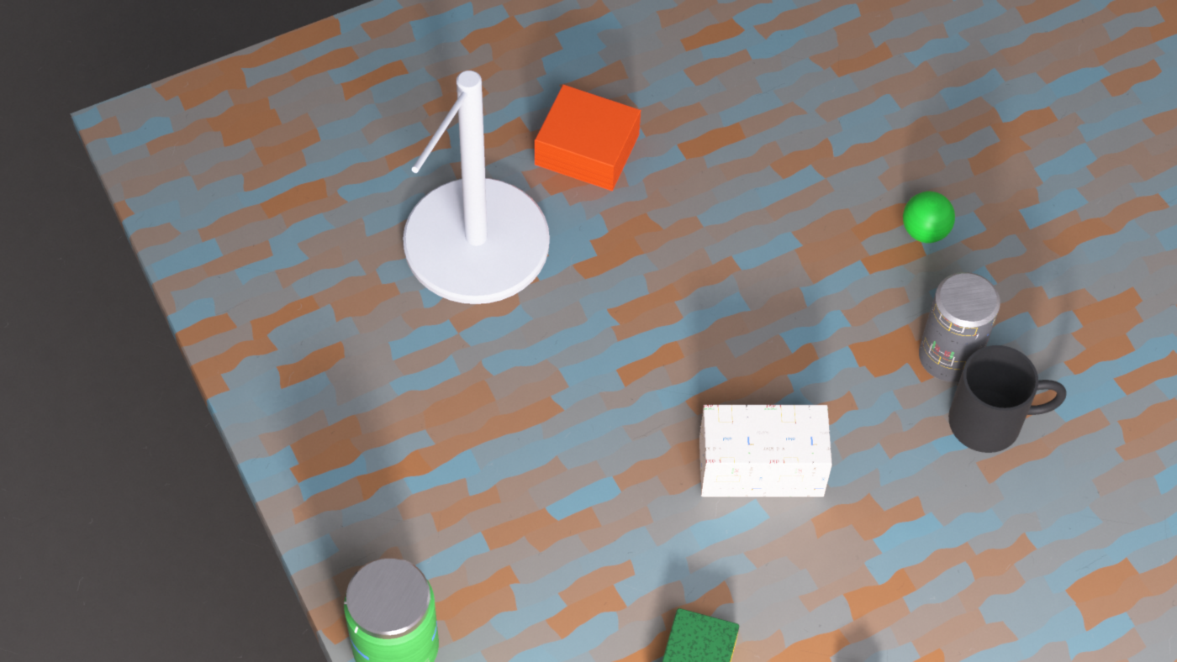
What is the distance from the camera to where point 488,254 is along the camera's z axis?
234.2 centimetres

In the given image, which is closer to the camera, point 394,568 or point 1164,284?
point 394,568

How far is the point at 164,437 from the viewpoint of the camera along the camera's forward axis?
3257 millimetres

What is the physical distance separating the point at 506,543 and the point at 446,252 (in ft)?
1.140

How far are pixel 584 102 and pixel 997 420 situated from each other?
1.925ft

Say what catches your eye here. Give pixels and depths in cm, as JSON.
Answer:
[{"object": "jar", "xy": [391, 613], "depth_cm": 200.6}, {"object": "mug", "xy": [997, 398], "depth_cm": 227.5}]

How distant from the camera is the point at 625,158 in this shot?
2.409 meters

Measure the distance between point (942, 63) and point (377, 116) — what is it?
0.658 meters

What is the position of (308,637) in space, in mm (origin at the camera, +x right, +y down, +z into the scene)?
(-403, 440, 3097)

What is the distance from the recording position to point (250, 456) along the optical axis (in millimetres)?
2227

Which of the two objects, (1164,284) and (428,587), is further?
(1164,284)

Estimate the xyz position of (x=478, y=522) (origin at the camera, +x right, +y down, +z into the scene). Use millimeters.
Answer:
(-112, 195, 2194)

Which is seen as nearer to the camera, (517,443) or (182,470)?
(517,443)

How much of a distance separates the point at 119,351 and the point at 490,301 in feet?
3.888

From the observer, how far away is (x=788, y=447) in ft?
7.089

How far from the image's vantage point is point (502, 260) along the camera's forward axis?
233.8 centimetres

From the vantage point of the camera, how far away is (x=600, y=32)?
8.261 ft

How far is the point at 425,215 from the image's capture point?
7.764 feet
